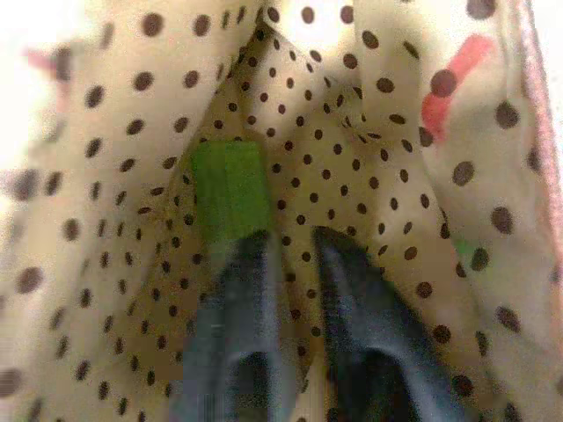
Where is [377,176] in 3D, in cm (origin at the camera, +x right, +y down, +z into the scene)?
(3.1, -1.1, 10.8)

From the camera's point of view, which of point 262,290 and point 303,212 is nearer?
point 262,290

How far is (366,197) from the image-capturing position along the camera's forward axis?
112 mm

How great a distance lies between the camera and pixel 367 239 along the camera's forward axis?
0.114m

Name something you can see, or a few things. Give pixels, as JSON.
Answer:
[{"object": "green marker", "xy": [229, 189]}]

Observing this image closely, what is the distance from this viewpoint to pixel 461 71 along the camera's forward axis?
0.058 metres

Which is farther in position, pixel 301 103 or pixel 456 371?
pixel 301 103

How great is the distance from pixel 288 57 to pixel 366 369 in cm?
10.4

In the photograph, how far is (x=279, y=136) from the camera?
0.424 ft

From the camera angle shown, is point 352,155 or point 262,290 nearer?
point 262,290

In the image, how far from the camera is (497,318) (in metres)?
0.061

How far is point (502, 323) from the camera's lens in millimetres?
60

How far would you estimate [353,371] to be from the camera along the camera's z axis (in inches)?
2.41

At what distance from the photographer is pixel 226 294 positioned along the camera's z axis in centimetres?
6.8

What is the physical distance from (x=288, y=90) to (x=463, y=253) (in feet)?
0.265

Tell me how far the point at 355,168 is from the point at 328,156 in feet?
0.036

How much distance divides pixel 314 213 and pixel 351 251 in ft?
0.137

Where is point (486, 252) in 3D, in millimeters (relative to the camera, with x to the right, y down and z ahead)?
(39, 8, 64)
